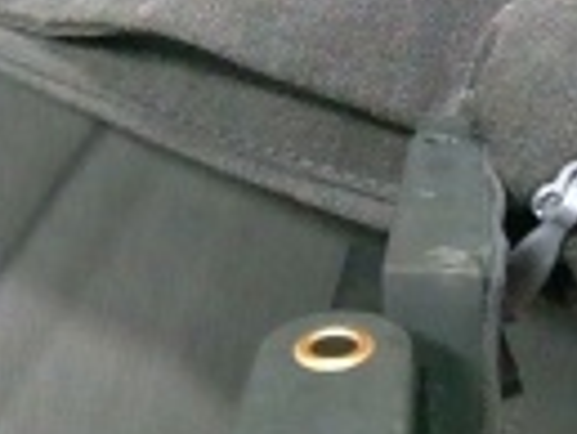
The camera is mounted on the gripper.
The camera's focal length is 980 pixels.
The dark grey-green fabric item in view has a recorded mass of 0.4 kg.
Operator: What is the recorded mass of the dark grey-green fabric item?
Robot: 0.4 kg
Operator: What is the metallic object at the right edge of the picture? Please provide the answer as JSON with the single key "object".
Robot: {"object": "silver zipper pull"}
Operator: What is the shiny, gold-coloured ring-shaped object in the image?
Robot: It is a metal eyelet set into a dark green tab.
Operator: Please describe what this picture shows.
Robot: The picture shows a blurry close-up of dark grey-green fabric with stitched seams, a strap, a tab with a metal eyelet, and a silver metal fitting at one edge.
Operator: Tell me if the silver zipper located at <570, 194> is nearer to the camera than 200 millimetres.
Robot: Yes.
